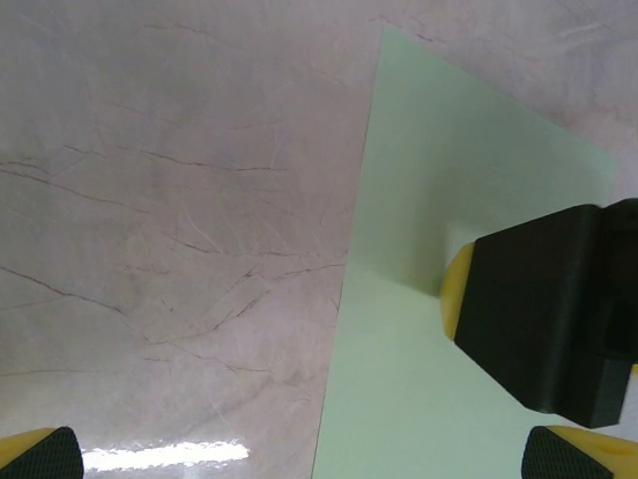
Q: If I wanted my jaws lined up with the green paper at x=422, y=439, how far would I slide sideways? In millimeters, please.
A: 55 millimeters to the right
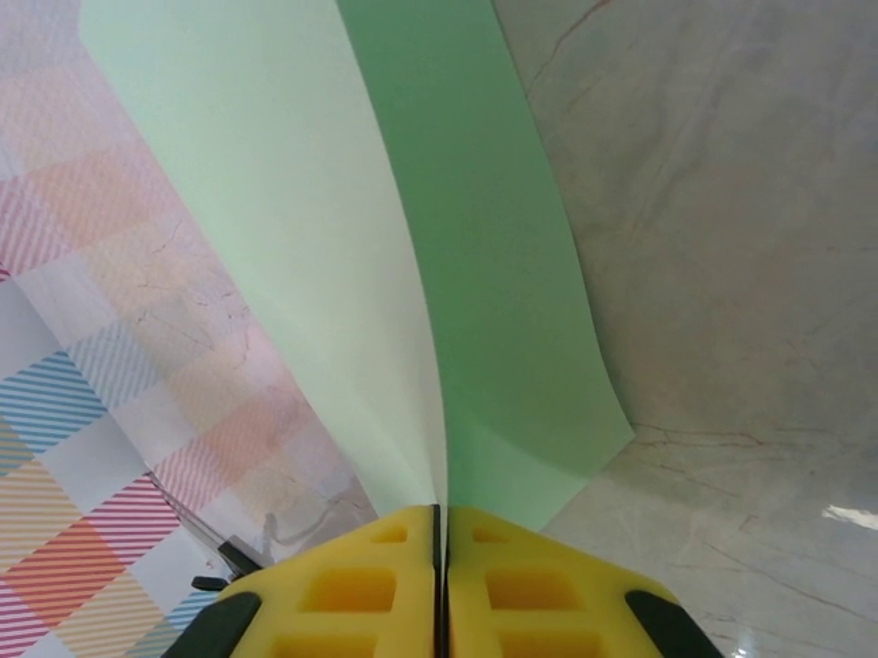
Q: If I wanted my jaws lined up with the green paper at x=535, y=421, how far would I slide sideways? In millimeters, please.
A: 16 millimeters to the right
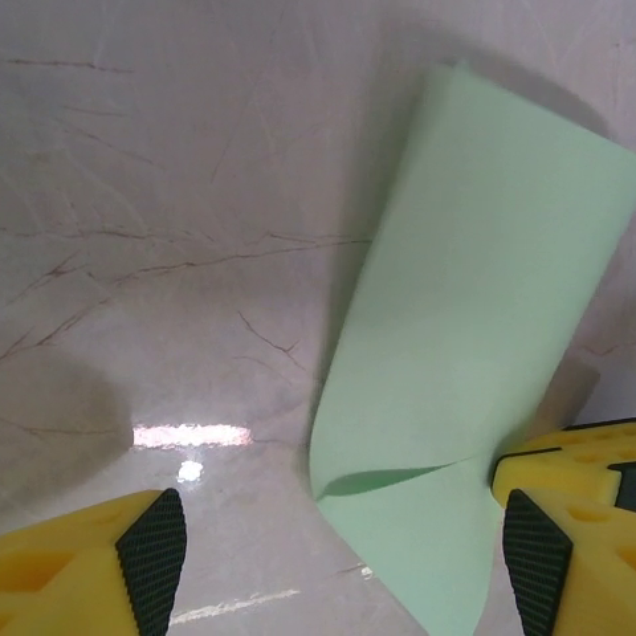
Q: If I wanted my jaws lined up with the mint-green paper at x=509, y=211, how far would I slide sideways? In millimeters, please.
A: 47 millimeters to the right
